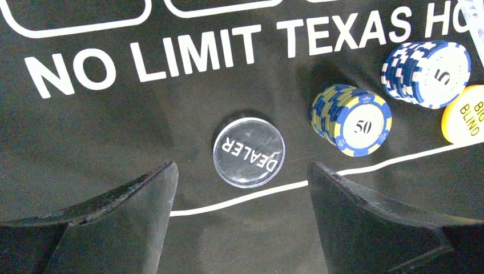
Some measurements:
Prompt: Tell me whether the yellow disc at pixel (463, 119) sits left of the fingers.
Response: No

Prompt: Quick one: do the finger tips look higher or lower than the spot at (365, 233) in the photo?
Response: The finger tips are higher in the photo.

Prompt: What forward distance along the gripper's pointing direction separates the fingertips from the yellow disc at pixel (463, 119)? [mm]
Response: 54 mm ahead.

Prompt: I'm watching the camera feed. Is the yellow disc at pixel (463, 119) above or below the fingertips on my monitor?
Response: In the camera image, the yellow disc at pixel (463, 119) is above the fingertips.

